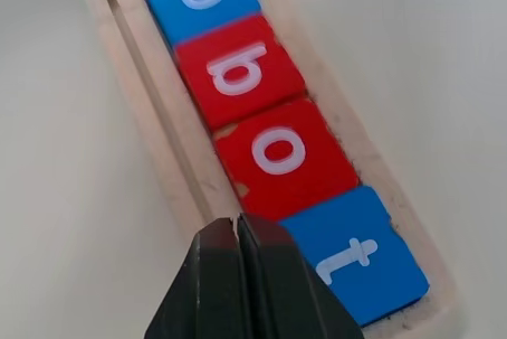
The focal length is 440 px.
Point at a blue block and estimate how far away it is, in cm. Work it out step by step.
Pixel: (345, 236)
Endpoints: (325, 202), (390, 312)
Apparent size = √((390 - 325)² + (312 - 202)²) = 128 px
Real size ≈ 3.0 cm
Distance from the camera = focal length · real size / apparent size = 440 · 3.0 / 128 = 10.3 cm
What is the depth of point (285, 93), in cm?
12.1
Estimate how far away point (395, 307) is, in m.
0.100
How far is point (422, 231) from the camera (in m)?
0.118
